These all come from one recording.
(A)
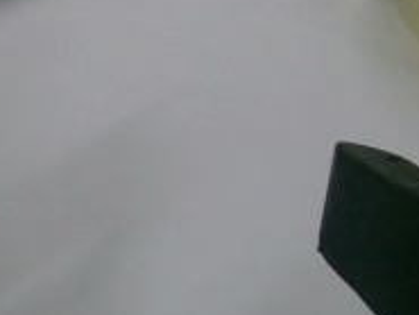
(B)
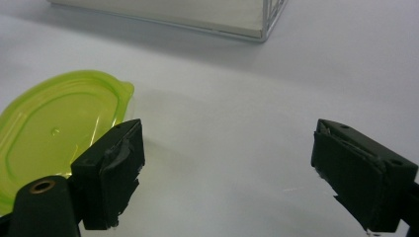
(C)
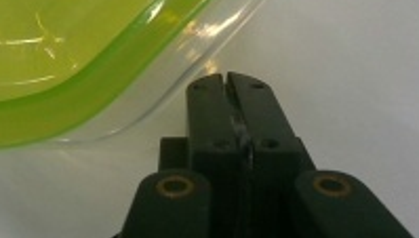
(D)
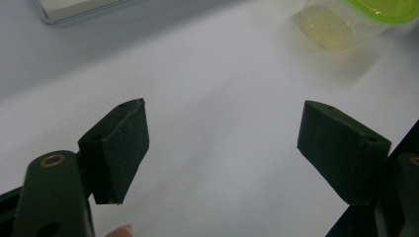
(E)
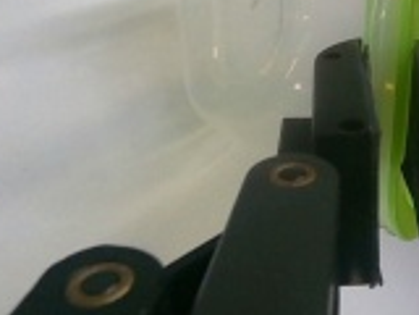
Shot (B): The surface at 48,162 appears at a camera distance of 6.5 inches.
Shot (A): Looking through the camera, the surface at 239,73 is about 9.2 inches away.
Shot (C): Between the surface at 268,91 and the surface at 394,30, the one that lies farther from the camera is the surface at 394,30.
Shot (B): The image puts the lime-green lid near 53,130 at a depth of 6.7 inches.
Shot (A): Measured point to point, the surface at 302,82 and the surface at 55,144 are 4.8 inches apart.
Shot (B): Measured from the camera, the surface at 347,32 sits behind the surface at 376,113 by 2.0 inches.
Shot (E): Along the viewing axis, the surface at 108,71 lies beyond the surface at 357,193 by 3.5 inches.
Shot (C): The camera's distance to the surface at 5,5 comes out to 6.1 inches.
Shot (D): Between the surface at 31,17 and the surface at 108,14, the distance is 2.4 inches.
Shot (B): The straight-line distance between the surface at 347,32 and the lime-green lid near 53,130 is 11.8 inches.
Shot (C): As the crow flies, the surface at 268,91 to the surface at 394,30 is 2.3 inches.
